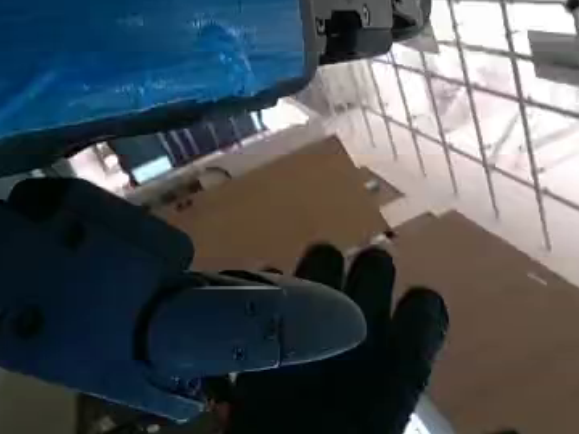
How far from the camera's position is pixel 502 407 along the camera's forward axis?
2236 mm

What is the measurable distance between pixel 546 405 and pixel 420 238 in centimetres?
136.1

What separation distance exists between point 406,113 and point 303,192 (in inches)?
54.39

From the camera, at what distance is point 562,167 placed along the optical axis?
11.985 ft

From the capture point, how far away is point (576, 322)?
8.152 feet

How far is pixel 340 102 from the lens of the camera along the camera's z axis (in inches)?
225.04

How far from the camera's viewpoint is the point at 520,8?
3424mm

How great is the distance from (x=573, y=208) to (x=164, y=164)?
2.858 meters

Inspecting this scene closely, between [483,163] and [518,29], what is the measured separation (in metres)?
1.008

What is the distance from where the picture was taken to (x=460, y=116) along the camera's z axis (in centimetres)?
444.5

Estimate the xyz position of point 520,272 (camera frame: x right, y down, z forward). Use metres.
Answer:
(1.074, 0.258, 2.881)

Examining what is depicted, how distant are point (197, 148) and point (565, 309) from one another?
183.2 centimetres

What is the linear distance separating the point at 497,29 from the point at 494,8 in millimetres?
130

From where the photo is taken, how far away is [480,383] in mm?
2370

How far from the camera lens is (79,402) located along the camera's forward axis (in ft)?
10.729

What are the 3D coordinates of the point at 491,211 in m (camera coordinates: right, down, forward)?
(1.299, -0.036, 3.994)

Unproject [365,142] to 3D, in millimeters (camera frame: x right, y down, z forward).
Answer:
(684, -663, 5574)

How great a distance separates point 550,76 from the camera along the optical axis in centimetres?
343.2
